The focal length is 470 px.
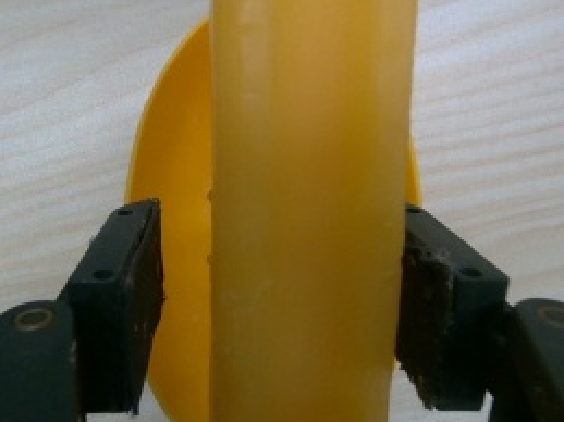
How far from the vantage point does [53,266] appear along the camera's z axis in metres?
0.168

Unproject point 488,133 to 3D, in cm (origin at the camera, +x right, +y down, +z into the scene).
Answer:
(7.8, -3.0, 19.1)

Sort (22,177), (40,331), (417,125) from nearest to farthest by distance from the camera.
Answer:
(40,331)
(22,177)
(417,125)

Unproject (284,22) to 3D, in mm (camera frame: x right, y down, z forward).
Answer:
(0, -26, 64)

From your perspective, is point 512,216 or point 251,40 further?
point 512,216

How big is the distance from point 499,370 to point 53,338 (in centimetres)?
6.6

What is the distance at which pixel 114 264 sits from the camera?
0.074 meters

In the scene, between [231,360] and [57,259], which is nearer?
[231,360]

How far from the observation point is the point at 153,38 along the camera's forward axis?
171 millimetres

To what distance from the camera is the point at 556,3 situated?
7.57 inches

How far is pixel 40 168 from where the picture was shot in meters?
0.166

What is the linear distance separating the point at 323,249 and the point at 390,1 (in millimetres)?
37

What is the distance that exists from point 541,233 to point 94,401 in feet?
0.588

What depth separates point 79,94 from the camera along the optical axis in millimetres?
167

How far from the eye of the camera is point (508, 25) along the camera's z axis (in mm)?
190

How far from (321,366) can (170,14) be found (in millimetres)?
145

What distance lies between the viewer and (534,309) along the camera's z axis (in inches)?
2.88
